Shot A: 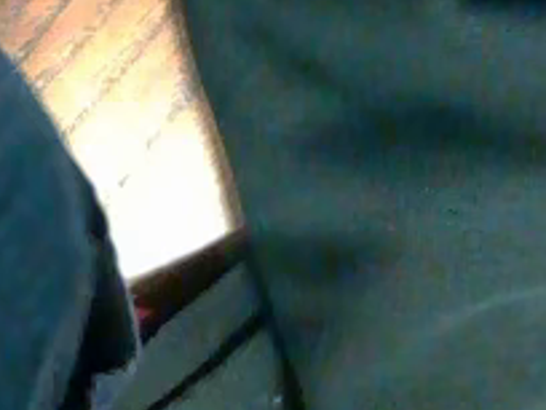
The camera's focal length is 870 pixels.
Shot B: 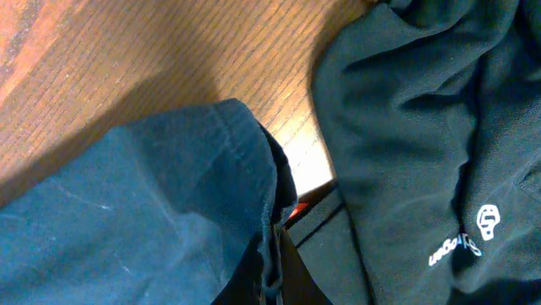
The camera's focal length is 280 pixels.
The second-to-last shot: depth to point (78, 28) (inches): 6.7
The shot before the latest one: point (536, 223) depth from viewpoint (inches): 7.0
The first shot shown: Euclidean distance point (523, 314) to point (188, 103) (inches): 3.1
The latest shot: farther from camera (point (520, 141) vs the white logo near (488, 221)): white logo near (488, 221)
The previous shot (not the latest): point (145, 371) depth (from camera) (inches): 7.2
